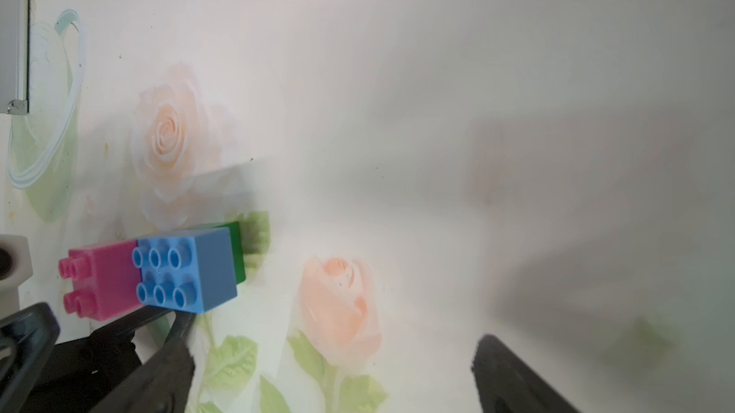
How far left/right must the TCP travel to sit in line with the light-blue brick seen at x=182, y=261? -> 2.6 in to the left
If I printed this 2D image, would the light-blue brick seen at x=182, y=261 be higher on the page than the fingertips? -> yes
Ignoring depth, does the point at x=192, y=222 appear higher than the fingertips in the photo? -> yes
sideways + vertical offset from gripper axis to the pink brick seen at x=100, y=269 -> 4.6 in to the left, 0.8 in down
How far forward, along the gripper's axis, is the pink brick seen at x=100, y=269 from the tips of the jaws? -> 2.1 in
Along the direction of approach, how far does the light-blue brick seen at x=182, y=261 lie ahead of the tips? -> 1.7 in
